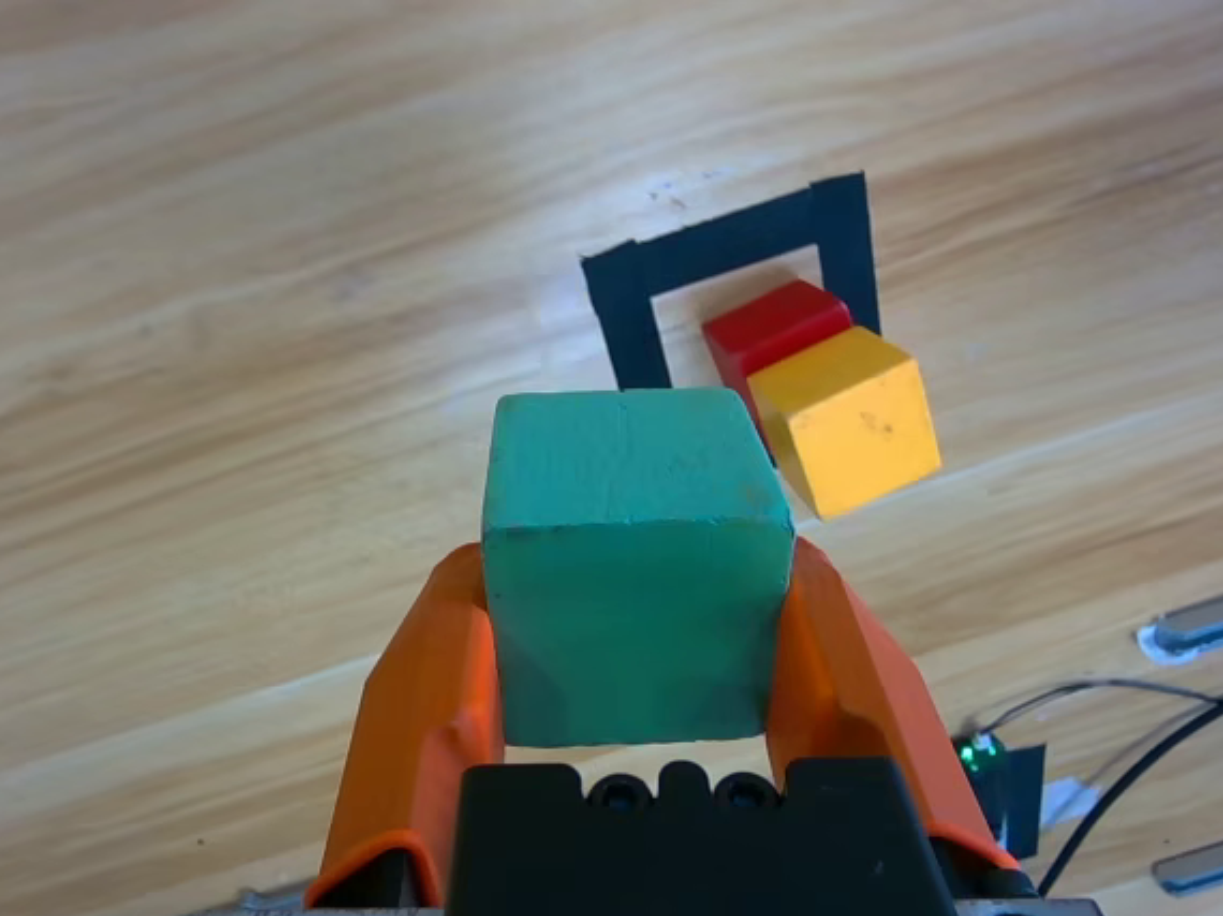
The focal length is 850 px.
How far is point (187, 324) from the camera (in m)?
0.285
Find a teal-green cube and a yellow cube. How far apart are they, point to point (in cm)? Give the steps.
Teal-green cube: at (640, 530), depth ≈ 10.7 cm
Yellow cube: at (844, 406), depth ≈ 24.2 cm
Difference in the image plane ≈ 7.7 cm
Depth difference = 24.2 - 10.7 = 13.5 cm
Straight-line distance = √(difference in the image plane² + depth difference²) = √(7.7² + 13.5²) = 15.5 cm
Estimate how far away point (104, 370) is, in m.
0.288
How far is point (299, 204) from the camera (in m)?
0.272
